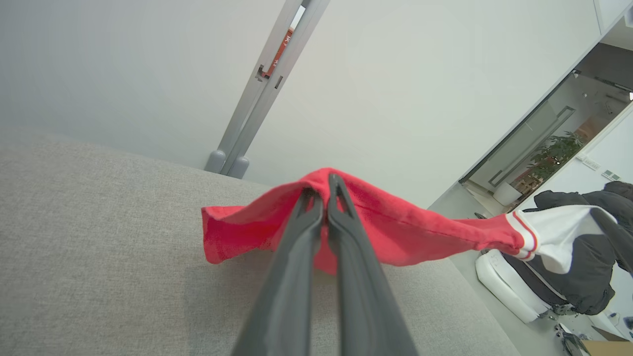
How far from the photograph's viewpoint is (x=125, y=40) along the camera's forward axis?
46.2 centimetres

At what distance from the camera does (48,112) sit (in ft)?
1.611

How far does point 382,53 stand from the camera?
2.102 feet

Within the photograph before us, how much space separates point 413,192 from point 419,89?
0.508 metres

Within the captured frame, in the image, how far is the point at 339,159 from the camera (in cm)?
83.6

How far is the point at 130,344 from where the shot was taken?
0.177 metres

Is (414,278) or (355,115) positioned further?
(355,115)

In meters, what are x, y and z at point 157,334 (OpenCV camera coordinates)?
(-0.130, 0.135, 0.191)

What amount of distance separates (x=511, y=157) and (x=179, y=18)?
486.1cm

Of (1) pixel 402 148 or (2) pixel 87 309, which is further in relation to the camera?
(1) pixel 402 148

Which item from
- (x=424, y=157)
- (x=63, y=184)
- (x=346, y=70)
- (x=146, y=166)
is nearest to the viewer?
(x=63, y=184)

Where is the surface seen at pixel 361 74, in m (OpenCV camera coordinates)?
(0.125, -0.264, 0.663)

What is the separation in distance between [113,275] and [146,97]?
46.8 centimetres

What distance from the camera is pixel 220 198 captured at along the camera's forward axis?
1.158ft

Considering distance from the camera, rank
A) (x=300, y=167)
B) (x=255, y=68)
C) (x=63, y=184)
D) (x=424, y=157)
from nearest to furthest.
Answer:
(x=63, y=184), (x=255, y=68), (x=300, y=167), (x=424, y=157)

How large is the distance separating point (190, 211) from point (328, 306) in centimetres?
21.1

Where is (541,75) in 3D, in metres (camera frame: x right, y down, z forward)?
(0.861, -0.361, 0.881)

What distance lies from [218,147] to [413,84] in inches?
23.90

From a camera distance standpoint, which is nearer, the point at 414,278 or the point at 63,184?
the point at 63,184

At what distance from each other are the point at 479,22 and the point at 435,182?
649mm

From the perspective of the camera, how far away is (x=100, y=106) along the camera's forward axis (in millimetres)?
517

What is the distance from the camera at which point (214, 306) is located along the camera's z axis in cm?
23.1

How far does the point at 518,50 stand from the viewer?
2.538 feet
